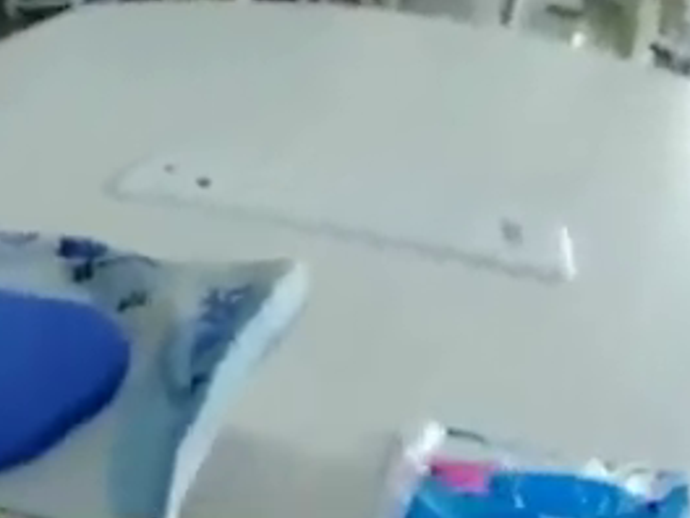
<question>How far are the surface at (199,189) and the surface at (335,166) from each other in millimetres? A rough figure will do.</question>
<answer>~95 millimetres</answer>
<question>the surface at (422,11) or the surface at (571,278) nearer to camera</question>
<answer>the surface at (571,278)</answer>
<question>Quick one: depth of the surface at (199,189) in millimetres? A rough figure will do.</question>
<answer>~343 millimetres</answer>
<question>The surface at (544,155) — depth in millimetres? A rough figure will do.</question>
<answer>~423 millimetres</answer>
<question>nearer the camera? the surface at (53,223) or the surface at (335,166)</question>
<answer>the surface at (53,223)</answer>
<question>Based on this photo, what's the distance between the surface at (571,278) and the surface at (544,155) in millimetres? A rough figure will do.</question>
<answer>~156 millimetres</answer>
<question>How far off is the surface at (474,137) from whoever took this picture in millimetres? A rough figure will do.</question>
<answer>~437 millimetres</answer>
